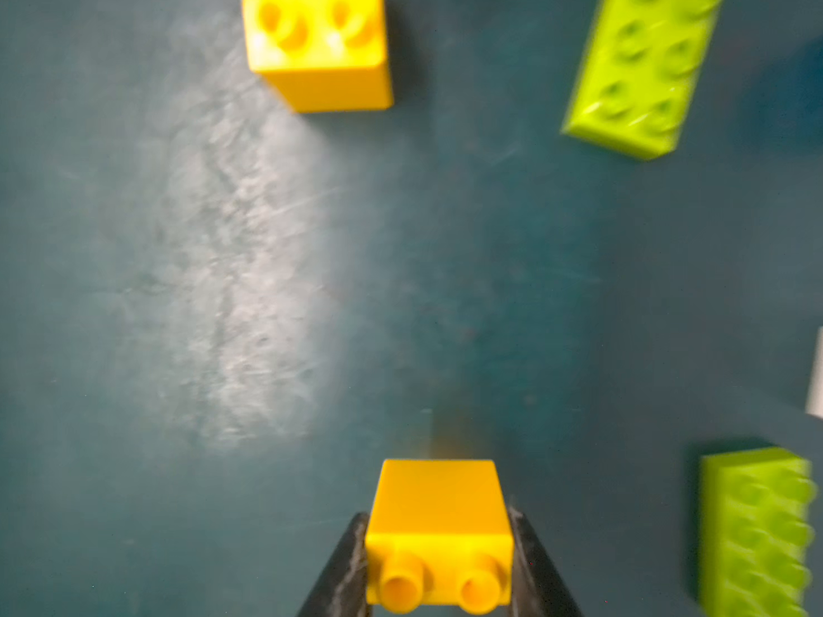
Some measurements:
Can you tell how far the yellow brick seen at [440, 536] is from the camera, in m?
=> 0.08
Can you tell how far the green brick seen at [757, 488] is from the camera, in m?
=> 0.14
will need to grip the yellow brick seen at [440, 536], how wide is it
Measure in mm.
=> 31
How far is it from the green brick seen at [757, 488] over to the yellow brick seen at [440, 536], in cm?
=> 13
